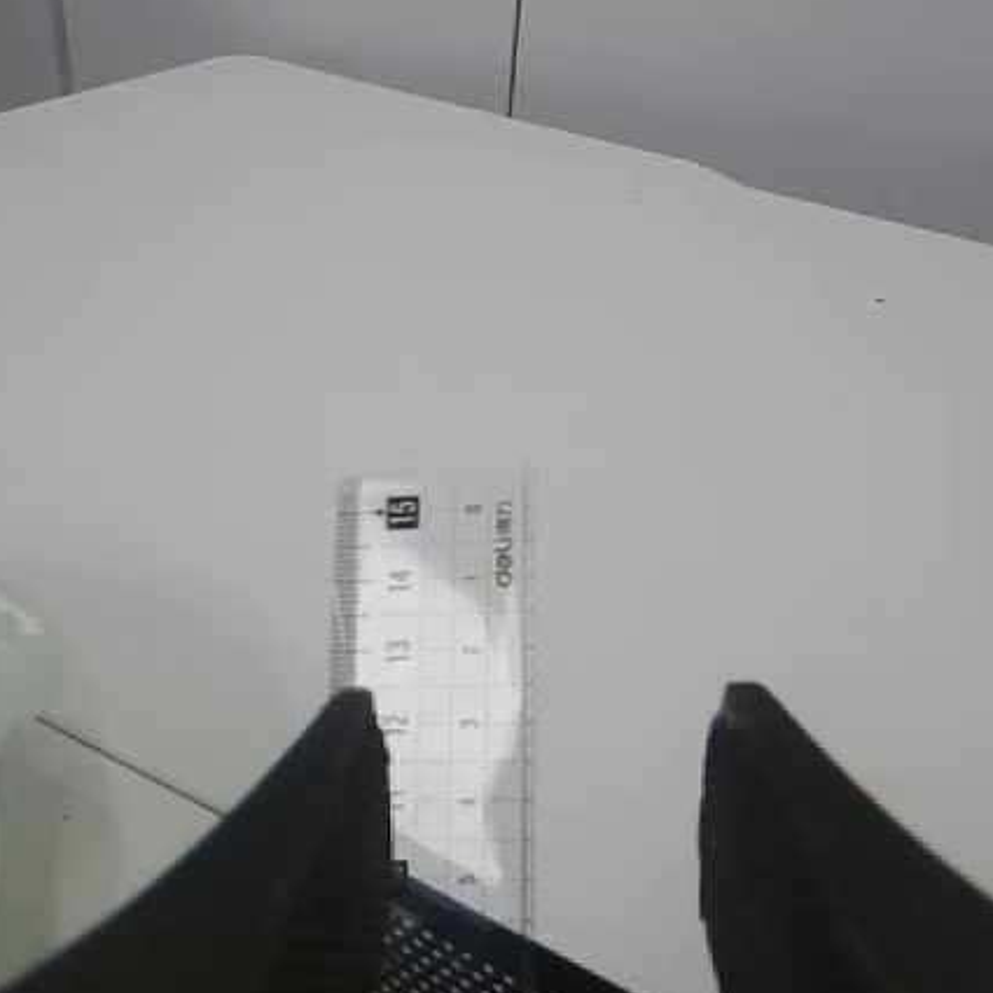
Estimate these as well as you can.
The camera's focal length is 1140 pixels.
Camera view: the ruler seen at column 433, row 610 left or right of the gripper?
Left
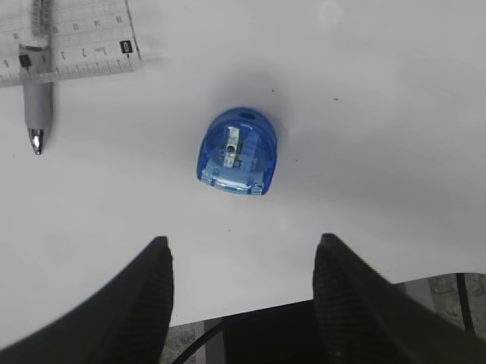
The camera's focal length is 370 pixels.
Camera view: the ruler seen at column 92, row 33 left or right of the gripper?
Left
